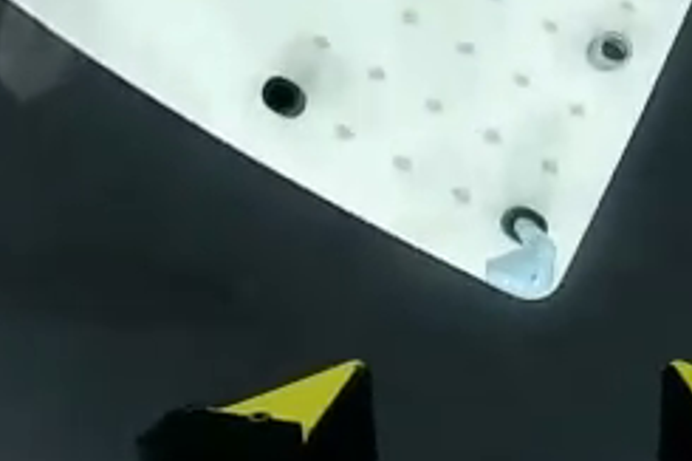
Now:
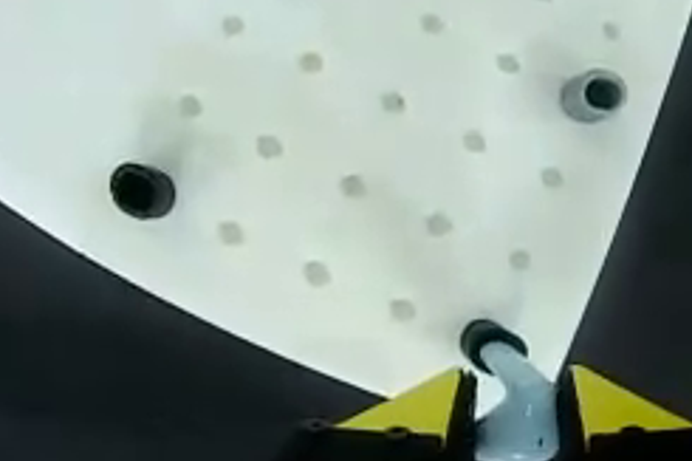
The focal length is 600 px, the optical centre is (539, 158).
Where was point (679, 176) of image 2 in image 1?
[678, 120]
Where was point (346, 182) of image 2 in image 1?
[429, 102]
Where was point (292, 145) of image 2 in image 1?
[392, 74]
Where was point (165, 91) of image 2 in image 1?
[302, 31]
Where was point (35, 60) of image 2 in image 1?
[200, 4]
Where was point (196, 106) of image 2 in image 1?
[325, 42]
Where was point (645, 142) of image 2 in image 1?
[649, 89]
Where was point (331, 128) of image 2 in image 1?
[421, 63]
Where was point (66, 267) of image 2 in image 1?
[211, 153]
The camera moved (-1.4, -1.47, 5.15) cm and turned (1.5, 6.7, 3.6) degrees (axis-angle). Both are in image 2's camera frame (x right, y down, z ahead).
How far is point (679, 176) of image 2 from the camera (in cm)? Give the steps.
Match in image 1: (678, 120)
Lens distortion: small
Without the rotation = (678, 120) rotated by (-1.5, -6.7, -3.6) degrees = (603, 130)
Shift in x = 603 - 679 = -76 px
Pixels from centre = 603 - 539 = 64 px
Depth = (focal length * move right - pixels from centre * move ahead) / shift = (600 * (-1.4) - 64 * 5.15) / (-76) = (-840 - 329.6) / (-76) = -1169.6 / (-76) = 15.4 cm
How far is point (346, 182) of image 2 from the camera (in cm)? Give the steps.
Match in image 1: (429, 102)
Lens distortion: too large to triangulate
Estimated depth ≈ 12.1 cm
